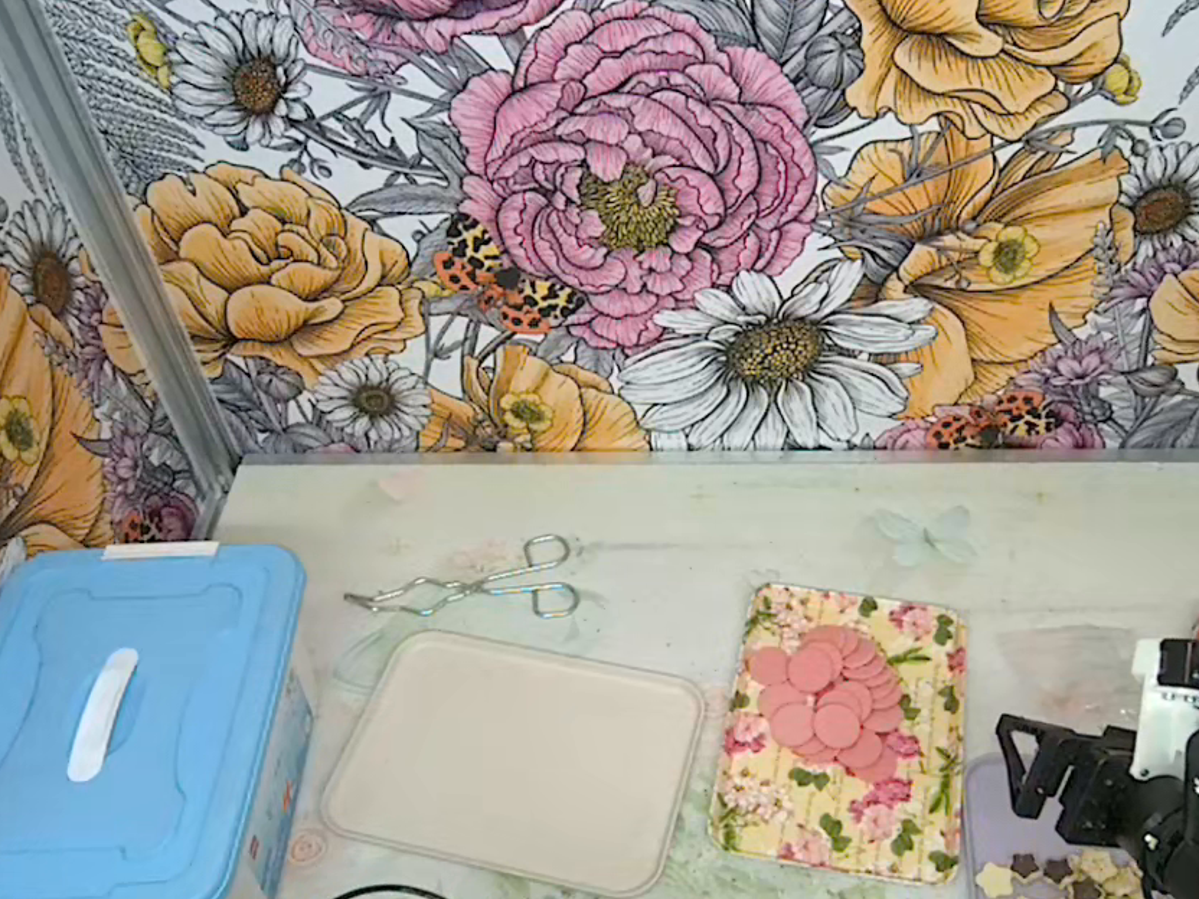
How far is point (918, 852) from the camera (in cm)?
93.9
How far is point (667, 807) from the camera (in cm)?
95.8
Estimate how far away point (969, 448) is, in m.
1.289
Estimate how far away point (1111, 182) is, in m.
1.024
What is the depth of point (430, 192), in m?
1.032
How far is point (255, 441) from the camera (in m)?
1.264
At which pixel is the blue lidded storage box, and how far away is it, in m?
(116, 780), 0.788 m
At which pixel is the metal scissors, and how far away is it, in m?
(542, 556), 1.156 m
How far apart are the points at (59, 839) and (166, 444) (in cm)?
53.8
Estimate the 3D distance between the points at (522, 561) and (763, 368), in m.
0.333
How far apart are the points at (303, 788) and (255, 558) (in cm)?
21.4
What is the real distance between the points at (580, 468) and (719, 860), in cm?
52.6
